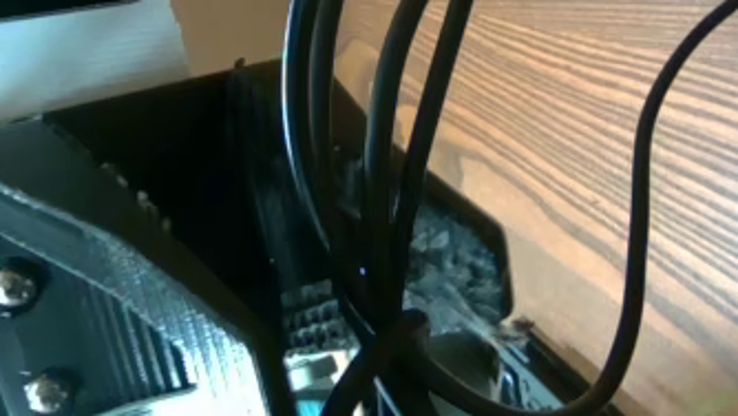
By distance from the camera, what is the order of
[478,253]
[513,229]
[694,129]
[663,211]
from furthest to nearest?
[513,229]
[663,211]
[694,129]
[478,253]

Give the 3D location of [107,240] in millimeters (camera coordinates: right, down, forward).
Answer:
(-36, 4, 97)

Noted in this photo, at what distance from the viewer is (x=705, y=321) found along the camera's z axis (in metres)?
0.346

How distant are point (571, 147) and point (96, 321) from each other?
0.337 m

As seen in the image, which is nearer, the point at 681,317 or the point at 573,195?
the point at 681,317

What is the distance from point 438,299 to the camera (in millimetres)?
119

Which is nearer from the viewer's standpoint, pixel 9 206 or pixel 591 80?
pixel 9 206

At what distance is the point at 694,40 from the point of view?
0.294 m

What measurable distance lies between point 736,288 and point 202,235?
0.258 meters

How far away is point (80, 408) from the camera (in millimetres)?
119

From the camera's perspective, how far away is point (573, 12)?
0.364m

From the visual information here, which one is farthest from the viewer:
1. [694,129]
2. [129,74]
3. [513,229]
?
[513,229]

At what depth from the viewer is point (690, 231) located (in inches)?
13.24

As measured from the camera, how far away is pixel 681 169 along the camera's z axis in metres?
0.326

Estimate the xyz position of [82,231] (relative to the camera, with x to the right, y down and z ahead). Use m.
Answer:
(-0.041, 0.003, 0.099)

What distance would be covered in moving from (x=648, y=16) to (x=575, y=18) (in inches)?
2.12

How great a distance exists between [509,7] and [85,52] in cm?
32.2

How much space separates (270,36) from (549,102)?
0.471m

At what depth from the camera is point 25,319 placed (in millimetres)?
117

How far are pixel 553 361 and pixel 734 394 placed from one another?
17.1 centimetres

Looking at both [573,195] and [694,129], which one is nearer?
[694,129]

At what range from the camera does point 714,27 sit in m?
0.283

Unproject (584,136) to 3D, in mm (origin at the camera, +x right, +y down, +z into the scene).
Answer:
(113, -38, 389)
